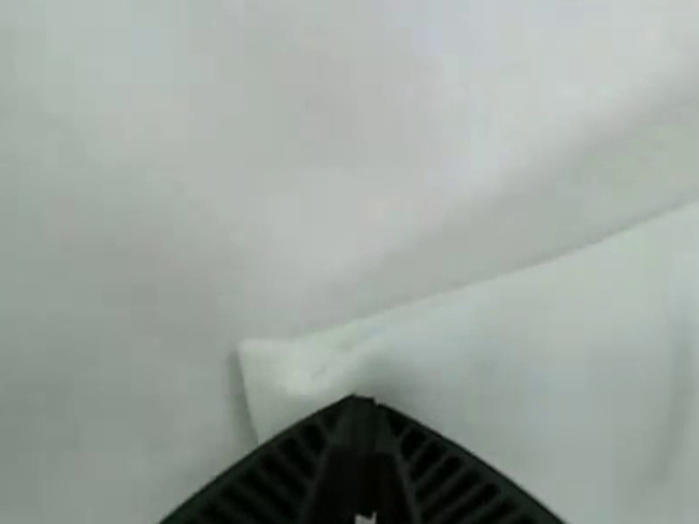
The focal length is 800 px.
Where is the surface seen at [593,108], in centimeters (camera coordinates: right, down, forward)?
(3.8, -2.4, 12.4)

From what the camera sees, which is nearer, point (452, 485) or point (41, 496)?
point (452, 485)

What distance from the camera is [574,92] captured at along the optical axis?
0.406 feet

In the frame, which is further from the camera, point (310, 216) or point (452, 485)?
point (310, 216)

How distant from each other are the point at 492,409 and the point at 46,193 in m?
0.08

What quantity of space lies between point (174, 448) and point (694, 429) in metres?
0.09

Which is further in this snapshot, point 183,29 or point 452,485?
point 183,29

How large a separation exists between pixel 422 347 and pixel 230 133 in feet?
0.15

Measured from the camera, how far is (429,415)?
134 mm

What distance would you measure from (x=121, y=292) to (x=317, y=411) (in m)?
0.04

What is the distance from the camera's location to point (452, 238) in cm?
12.9

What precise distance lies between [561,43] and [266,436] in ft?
0.26

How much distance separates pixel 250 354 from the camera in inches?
5.29

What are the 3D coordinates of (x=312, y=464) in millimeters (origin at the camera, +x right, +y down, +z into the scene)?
(-5, 29, 113)

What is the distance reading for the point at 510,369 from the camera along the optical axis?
0.13m

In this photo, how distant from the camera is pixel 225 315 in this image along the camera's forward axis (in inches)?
5.25

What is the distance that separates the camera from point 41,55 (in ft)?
0.42

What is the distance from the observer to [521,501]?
10.1 centimetres

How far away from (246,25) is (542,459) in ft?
0.28

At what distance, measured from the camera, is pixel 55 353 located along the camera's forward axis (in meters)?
0.14

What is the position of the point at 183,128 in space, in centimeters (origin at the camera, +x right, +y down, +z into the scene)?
(-2.6, -2.1, 12.8)
